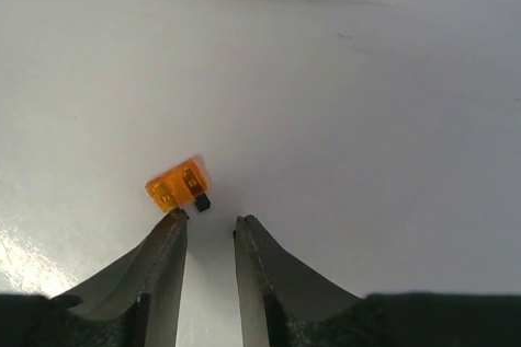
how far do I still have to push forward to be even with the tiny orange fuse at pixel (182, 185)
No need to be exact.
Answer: 1 centimetre.
